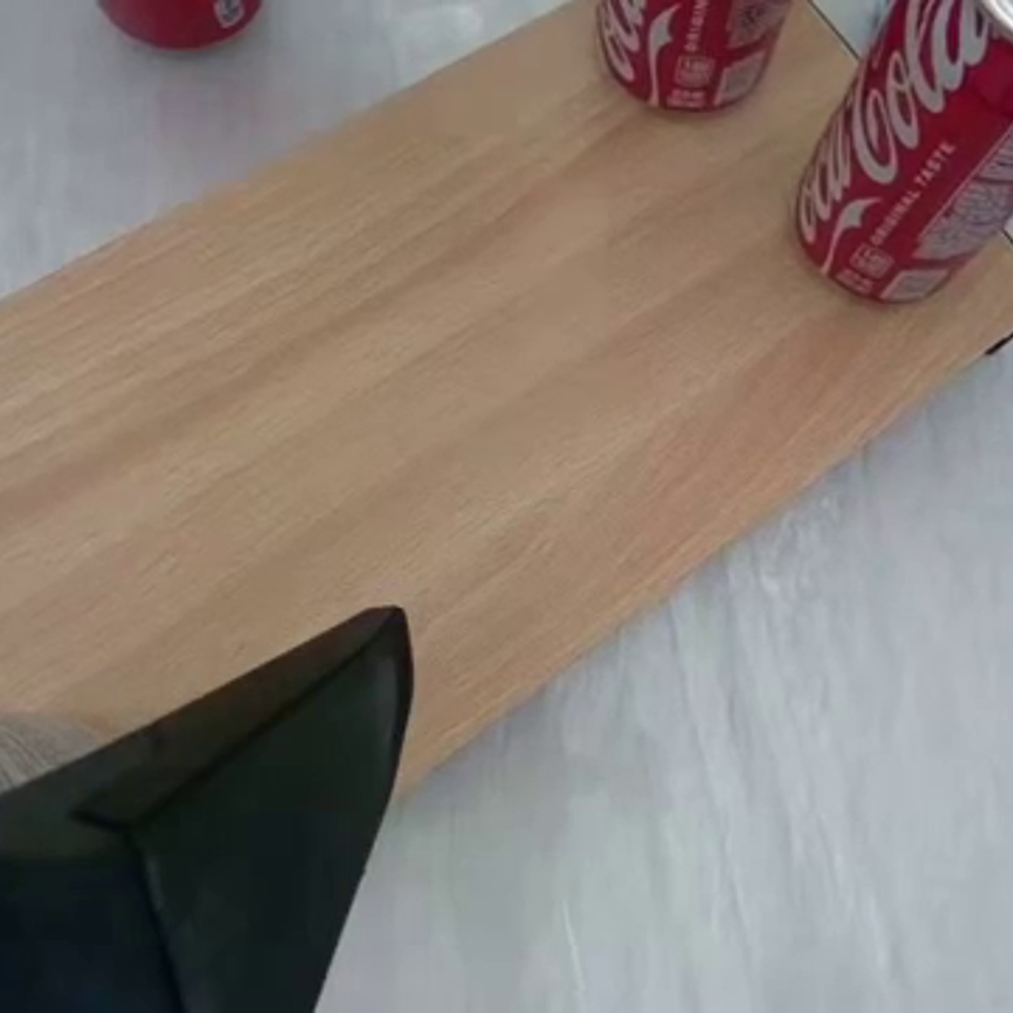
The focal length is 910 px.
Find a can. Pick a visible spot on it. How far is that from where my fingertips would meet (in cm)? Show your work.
Where the fingertips would meet: pixel (731, 663), depth ≈ 10.9 cm
Can: pixel (687, 46), depth ≈ 29.9 cm
Ahead = object depth − fingertip depth = 29.9 − 10.9 = 19.0 cm
Right of the fingertips ≈ 0.4 cm
Down from the fingertips ≈ -17.1 cm
Total distance = √(ahead² + right² + down²) = √(19.0² + 0.4² + (-17.1)²) = 25.6 cm
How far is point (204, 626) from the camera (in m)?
0.270
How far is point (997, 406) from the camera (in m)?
0.377
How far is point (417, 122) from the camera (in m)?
0.317
